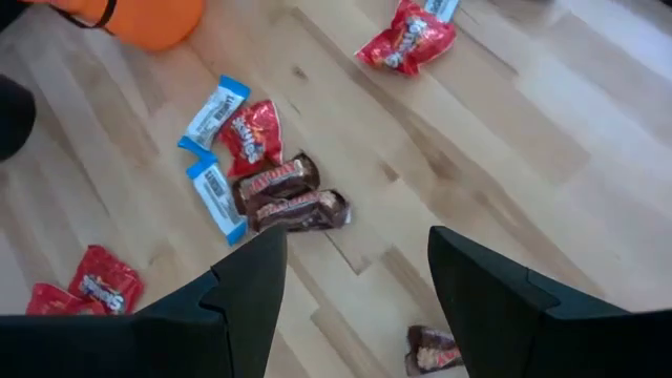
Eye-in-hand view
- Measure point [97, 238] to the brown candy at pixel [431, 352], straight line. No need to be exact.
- Roughly 36 cm.
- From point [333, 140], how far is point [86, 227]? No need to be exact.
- 29 cm
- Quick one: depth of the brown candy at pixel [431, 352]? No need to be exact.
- Roughly 26 cm from the viewpoint.
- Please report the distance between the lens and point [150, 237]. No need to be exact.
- Close to 36 cm.
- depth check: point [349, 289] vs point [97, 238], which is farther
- Point [97, 238], it's more distant.
